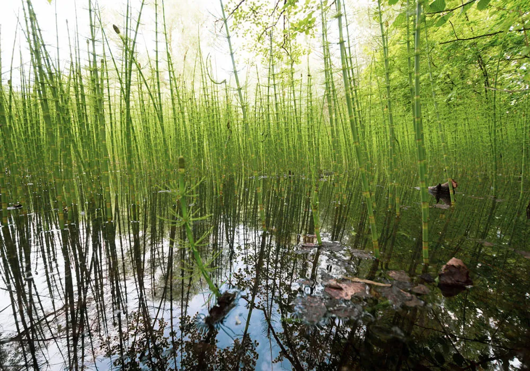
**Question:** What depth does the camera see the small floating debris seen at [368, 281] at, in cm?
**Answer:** Approx. 48.9cm.

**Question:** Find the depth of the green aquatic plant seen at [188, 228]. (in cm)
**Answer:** Approx. 41.3cm.

